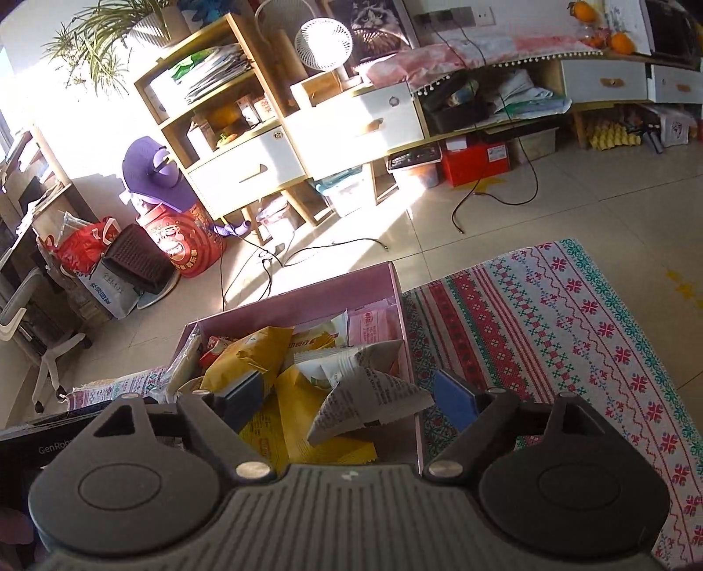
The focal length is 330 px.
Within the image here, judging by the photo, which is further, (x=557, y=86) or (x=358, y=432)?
(x=557, y=86)

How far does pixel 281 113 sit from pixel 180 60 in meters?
0.397

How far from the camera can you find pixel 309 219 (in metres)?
1.153

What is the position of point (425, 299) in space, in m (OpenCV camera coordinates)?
(0.074, 0.000, 0.312)

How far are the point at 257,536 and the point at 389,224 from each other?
1.026 m

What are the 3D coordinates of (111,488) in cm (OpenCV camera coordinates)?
(-4.3, 3.5, 4.0)

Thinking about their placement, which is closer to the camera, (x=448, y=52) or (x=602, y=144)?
(x=448, y=52)

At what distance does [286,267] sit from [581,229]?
91.1cm

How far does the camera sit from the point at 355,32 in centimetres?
85.7

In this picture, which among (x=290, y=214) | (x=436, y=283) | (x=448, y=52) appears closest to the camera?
(x=436, y=283)

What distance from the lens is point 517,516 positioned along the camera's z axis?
0.130 ft

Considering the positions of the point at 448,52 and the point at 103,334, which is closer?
the point at 448,52

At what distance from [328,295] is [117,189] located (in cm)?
150.5

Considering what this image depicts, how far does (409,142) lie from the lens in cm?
93.3

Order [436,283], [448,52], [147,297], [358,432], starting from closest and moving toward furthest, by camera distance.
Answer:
1. [358,432]
2. [436,283]
3. [448,52]
4. [147,297]

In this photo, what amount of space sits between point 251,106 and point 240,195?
321 millimetres

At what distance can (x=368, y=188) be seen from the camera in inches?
42.58

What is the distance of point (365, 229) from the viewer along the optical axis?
1.045 m

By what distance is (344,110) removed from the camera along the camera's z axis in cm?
85.5

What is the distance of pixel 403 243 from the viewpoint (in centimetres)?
92.6

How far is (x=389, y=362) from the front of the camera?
0.214 meters

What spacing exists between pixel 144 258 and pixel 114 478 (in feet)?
4.944

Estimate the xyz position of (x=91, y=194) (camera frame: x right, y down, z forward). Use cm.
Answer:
(-130.6, -53.1, 121.8)
